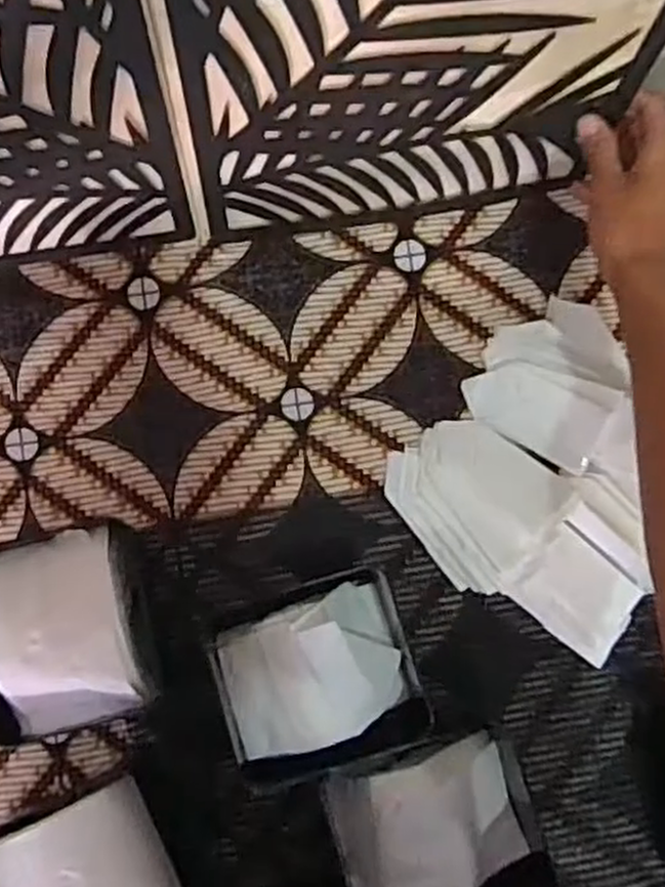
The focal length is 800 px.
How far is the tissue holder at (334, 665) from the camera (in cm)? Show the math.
Opposite edges: (221, 710), (409, 649)
Physical size: about 13.7 cm
Size in the image = sqrt((409 - 221)^2 + (710 - 649)^2) = 198 px
Distance from the camera = focal length * physical size / size in the image = 800 * 13.7 / 198 = 55.4 cm
